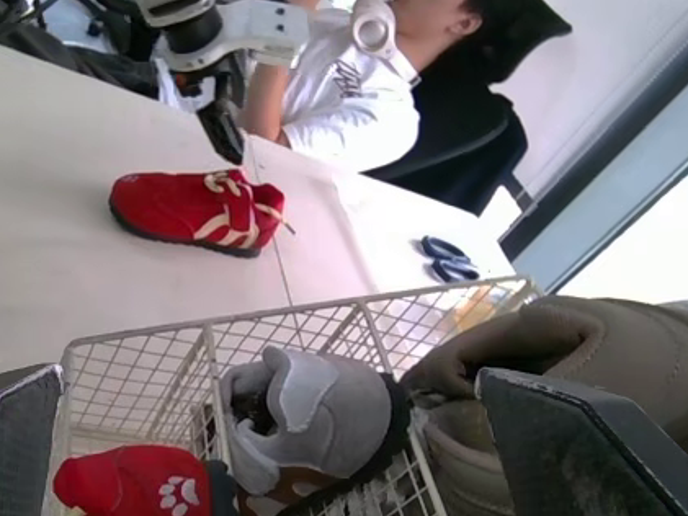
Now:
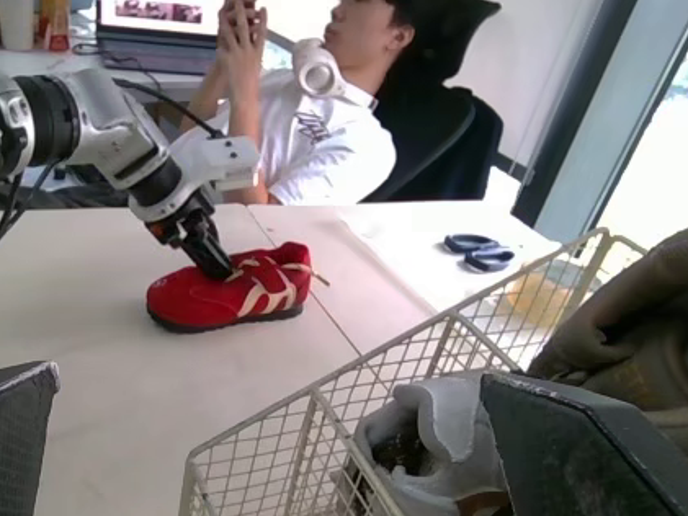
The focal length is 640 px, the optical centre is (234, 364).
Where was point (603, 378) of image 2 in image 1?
[453, 408]
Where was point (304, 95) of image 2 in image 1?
[352, 45]
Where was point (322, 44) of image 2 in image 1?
[389, 1]
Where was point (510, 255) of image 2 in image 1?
[474, 275]
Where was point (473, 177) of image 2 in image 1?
[479, 189]
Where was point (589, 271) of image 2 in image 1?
[499, 310]
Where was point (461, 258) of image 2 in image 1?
[429, 262]
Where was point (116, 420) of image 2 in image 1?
[34, 292]
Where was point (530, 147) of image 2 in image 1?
[543, 181]
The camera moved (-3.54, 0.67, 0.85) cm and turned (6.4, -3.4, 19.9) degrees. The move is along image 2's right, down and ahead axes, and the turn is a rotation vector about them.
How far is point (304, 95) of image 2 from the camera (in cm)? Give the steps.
In image 1: (352, 45)
Lens distortion: small
With the camera's turn undone = (352, 45) rotated by (-6.4, 3.4, -19.9) degrees = (285, 101)
Shift in x = 285 - 304 = -19 px
Pixels from centre = 285 - 234 = 51 px
Depth = (focal length * move right - pixels from centre * move ahead) / shift = (640 * (-3.54) - 51 * 0.85) / (-19) = (-2265.6 - 43.35) / (-19) = -2308.95 / (-19) = 121.5 cm
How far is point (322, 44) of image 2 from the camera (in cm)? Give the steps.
In image 1: (389, 1)
Lens distortion: small
With the camera's turn undone = (389, 1) rotated by (-6.4, 3.4, -19.9) degrees = (303, 51)
Shift in x = 303 - 322 = -19 px
Pixels from centre = 303 - 234 = 69 px
Depth = (focal length * move right - pixels from centre * move ahead) / shift = (640 * (-3.54) - 69 * 0.85) / (-19) = (-2265.6 - 58.65) / (-19) = -2324.25 / (-19) = 122.3 cm
